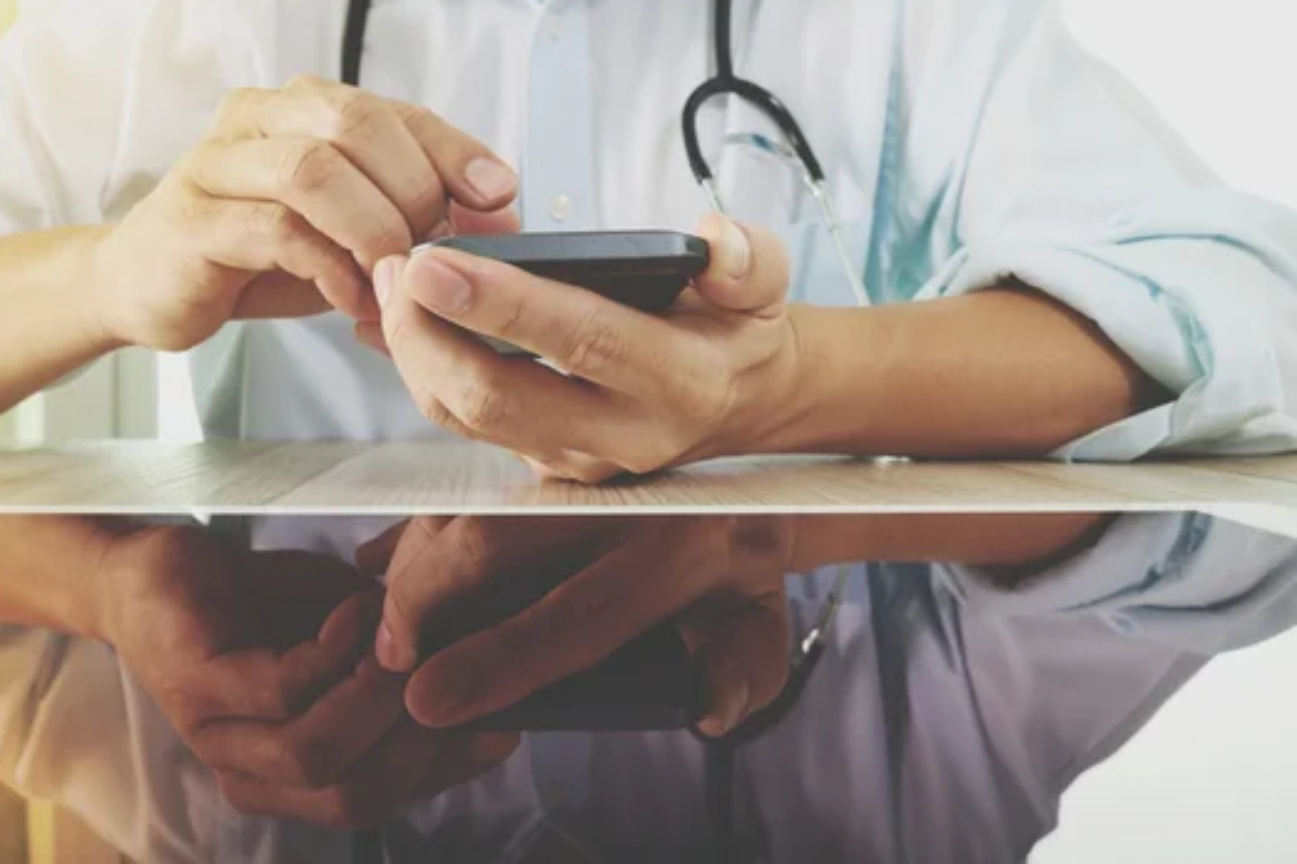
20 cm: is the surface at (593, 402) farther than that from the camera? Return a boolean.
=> true
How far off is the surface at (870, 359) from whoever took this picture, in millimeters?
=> Maybe 588 mm.
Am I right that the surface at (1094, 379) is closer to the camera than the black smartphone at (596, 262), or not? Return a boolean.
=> false
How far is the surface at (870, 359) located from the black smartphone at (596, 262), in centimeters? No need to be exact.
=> Best guess: 19 cm.
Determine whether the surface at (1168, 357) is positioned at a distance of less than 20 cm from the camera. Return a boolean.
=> false
